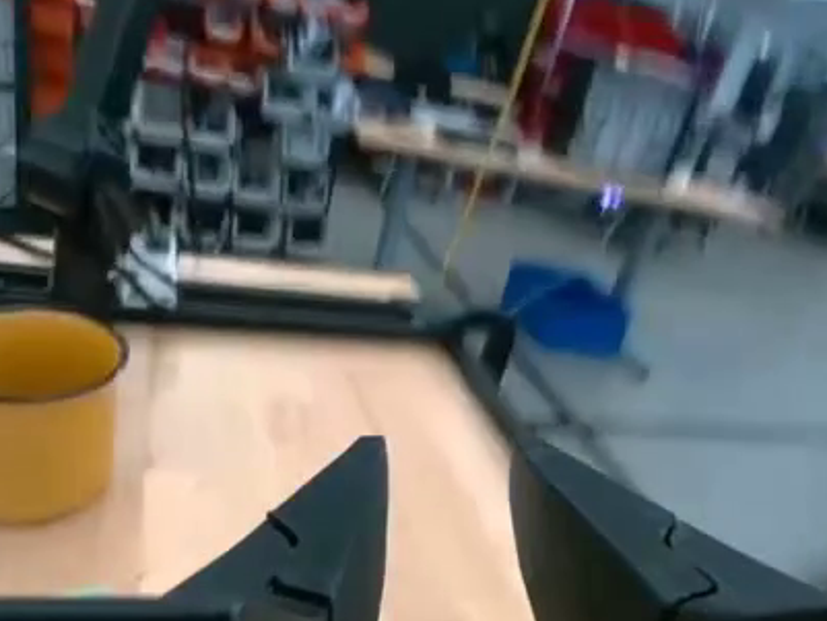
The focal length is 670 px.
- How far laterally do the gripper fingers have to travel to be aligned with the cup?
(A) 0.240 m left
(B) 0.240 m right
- A
